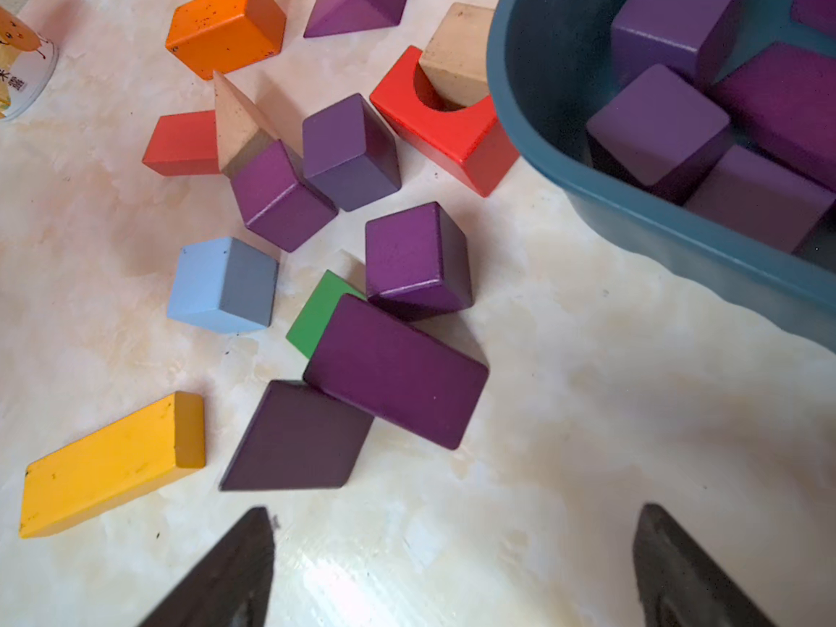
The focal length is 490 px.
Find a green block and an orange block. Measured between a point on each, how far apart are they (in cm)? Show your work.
Green block: pixel (316, 308), depth ≈ 19.2 cm
Orange block: pixel (229, 25), depth ≈ 26.4 cm
Gap across the image ≈ 15.1 cm
Depth gap = 26.4 - 19.2 = 7.2 cm
Distance = sqrt(gap across the image^2 + depth gap^2) = sqrt(15.1^2 + 7.2^2) = 16.7 cm
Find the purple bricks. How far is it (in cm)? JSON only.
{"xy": [396, 369], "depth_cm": 15.9}
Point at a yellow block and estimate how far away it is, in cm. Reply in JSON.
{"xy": [110, 463], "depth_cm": 20.4}
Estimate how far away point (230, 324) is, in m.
0.210
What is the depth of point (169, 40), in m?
0.277
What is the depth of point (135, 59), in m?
0.343
